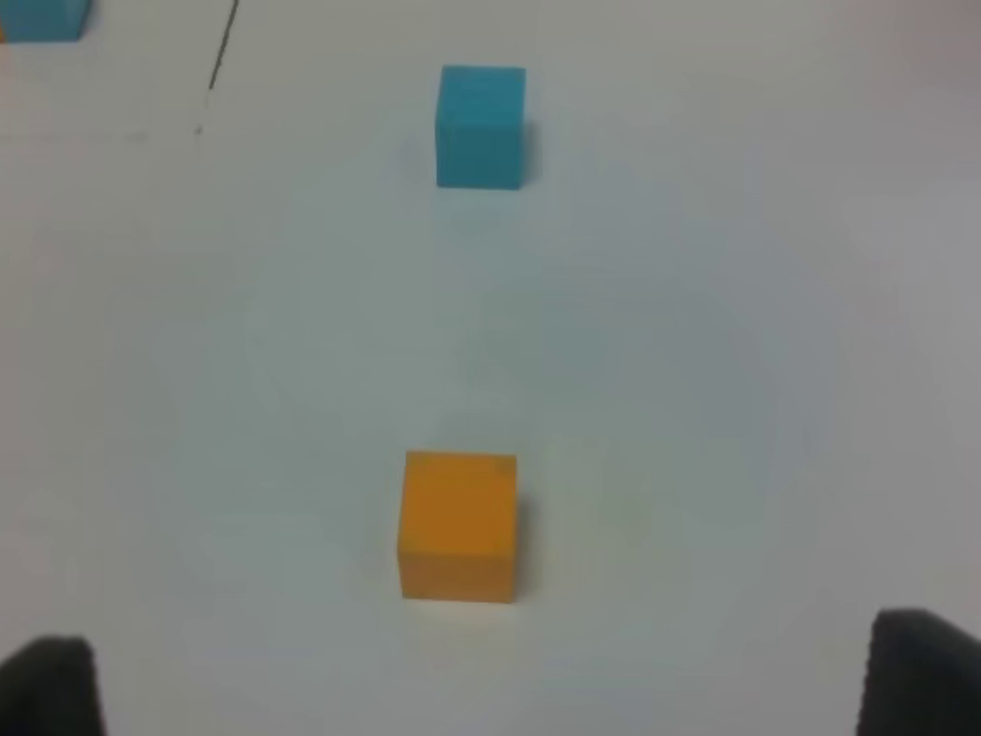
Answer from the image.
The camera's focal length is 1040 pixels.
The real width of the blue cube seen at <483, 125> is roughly 4.1 cm.
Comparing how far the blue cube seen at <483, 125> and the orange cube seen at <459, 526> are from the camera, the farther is the blue cube.
